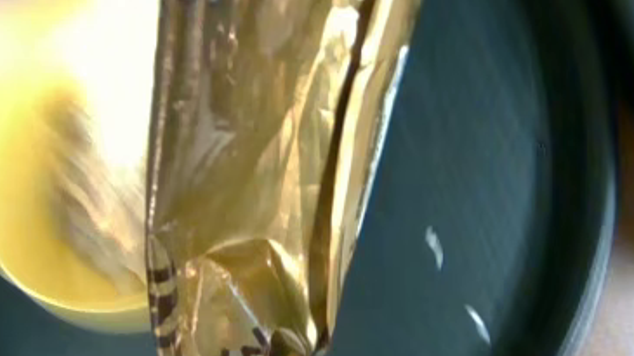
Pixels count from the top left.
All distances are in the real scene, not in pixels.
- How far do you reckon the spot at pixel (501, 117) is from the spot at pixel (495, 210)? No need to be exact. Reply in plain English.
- As the crow flies, the spot at pixel (501, 117) to the spot at pixel (495, 210) is 4cm.
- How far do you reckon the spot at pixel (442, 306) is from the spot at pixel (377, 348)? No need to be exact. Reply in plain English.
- As the crow flies, the spot at pixel (442, 306) to the spot at pixel (377, 348) is 3cm.
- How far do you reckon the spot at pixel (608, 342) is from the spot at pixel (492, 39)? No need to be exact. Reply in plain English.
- As the crow flies, the spot at pixel (608, 342) to the spot at pixel (492, 39) is 12cm.
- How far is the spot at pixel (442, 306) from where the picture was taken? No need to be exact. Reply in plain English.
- The spot at pixel (442, 306) has a depth from the camera of 23cm.
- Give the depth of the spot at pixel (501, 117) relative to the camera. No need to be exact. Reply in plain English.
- The picture puts the spot at pixel (501, 117) at a depth of 23cm.
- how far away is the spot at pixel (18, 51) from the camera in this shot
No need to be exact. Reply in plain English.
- The distance between the lens and the spot at pixel (18, 51) is 21cm.
